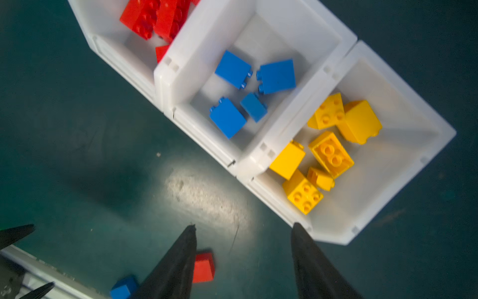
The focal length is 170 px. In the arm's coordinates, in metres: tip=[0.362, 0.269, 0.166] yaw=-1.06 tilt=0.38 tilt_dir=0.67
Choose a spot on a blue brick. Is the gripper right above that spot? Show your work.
Blue brick: pixel (233, 70)
Going straight down, the gripper lands at: (244, 181)
Error right in the image: about -0.017 m
Error up in the image: about 0.129 m
Image right, in the arm's axes = (cos(yaw), sin(yaw)) = (cos(-1.06), sin(-1.06)) = (0.489, -0.872)
Image up, in the arm's axes = (-sin(yaw), cos(yaw)) = (0.872, 0.489)
Move = error right * image right + error up * image up = -0.017 * (0.489, -0.872) + 0.129 * (0.872, 0.489) = (0.104, 0.078) m
Goal = tip + move = (0.362, 0.269) + (0.104, 0.078) = (0.466, 0.347) m
Length of the move = sqrt(0.104^2 + 0.078^2) = 0.130 m
Lined up (within 0.02 m)? 0.130 >= 0.02, so no
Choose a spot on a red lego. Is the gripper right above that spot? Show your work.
Red lego: pixel (203, 275)
Going straight down, the gripper lands at: (244, 181)
Error right in the image: about -0.063 m
Error up in the image: about -0.153 m
Image right, in the arm's axes = (cos(yaw), sin(yaw)) = (cos(-1.06), sin(-1.06)) = (0.489, -0.872)
Image up, in the arm's axes = (-sin(yaw), cos(yaw)) = (0.872, 0.489)
Move = error right * image right + error up * image up = -0.063 * (0.489, -0.872) + (-0.153) * (0.872, 0.489) = (-0.164, -0.020) m
Goal = tip + move = (0.362, 0.269) + (-0.164, -0.020) = (0.198, 0.249) m
Length of the move = sqrt((-0.164)^2 + (-0.020)^2) = 0.165 m
Lined up (within 0.02 m)? 0.165 >= 0.02, so no
